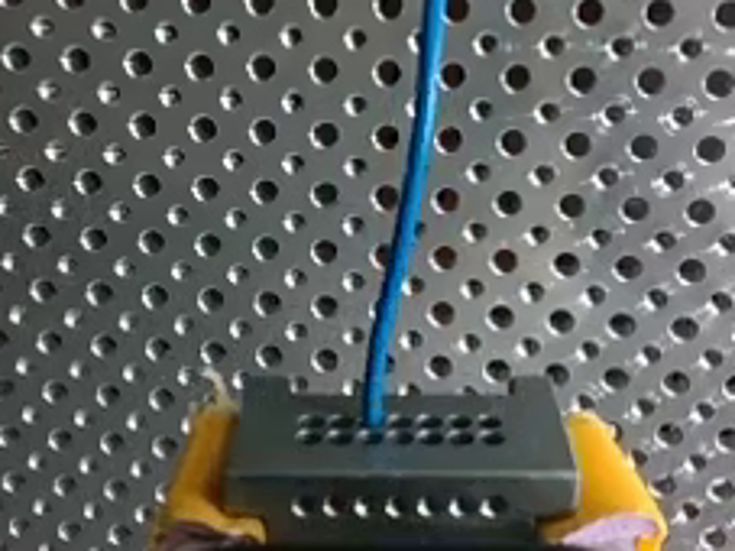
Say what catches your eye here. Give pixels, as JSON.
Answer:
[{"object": "connector", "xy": [403, 455]}, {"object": "blue cable", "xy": [416, 179]}]

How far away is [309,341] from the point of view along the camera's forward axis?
340 mm

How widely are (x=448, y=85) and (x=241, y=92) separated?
2.60 inches

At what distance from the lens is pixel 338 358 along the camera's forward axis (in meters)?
0.341

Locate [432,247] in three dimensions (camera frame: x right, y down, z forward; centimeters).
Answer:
(2.1, -0.9, 32.2)

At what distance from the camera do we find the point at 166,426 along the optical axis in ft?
1.176

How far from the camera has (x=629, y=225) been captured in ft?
1.022

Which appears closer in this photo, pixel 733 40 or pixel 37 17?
pixel 733 40

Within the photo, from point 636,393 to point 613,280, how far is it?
0.139ft

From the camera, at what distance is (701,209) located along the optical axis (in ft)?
1.018

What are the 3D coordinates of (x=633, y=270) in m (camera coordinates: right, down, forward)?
(0.088, -0.002, 0.321)

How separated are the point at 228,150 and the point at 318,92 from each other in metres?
0.036

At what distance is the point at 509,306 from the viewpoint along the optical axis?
0.326 meters

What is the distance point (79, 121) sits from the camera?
326mm

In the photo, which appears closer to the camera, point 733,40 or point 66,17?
point 733,40

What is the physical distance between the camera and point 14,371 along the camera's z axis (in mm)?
358

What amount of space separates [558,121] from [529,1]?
37mm

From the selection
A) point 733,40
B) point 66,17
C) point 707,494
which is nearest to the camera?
point 733,40
